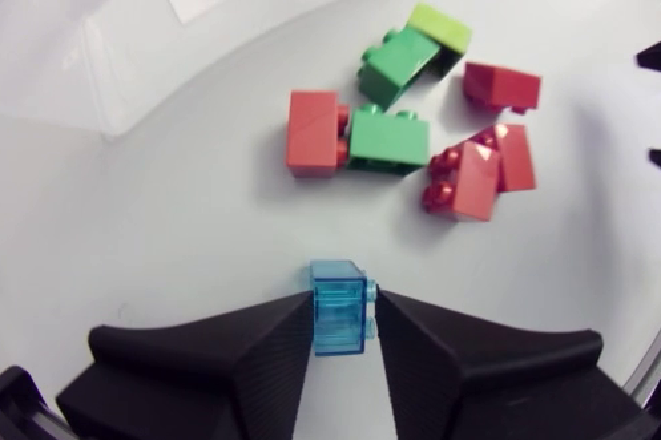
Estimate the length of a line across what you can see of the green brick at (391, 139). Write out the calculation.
Actual span ≈ 3.1 cm
Endpoints: (349, 135), (427, 144)
Span in the image = √((427 − 349)² + (144 − 135)²) = 79 px
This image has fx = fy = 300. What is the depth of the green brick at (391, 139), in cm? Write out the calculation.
Depth = focal length × actual span / span in the image = 300 × 3.1 / 79 = 11.8 cm
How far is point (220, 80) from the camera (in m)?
0.139
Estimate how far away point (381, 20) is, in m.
0.148
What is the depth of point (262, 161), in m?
0.140
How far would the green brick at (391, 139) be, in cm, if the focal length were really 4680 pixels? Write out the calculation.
Depth = focal length × actual span / span in the image = 4680 × 3.1 / 79 = 183.6 cm
